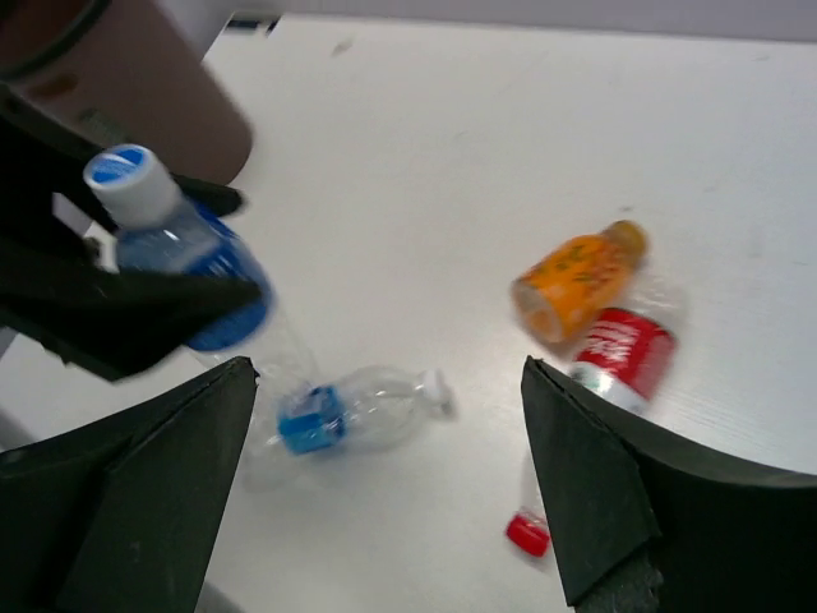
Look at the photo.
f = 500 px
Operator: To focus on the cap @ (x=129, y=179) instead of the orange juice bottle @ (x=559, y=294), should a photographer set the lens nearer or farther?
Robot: nearer
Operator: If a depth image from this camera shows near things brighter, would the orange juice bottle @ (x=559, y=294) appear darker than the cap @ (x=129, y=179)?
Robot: yes
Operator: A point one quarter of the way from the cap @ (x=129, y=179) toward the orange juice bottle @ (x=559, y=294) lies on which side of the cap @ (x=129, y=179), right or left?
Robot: right
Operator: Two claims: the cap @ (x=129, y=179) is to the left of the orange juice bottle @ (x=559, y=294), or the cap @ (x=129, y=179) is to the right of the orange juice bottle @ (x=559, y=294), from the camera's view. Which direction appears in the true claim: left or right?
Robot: left
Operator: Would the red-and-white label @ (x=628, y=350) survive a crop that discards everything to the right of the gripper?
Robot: no
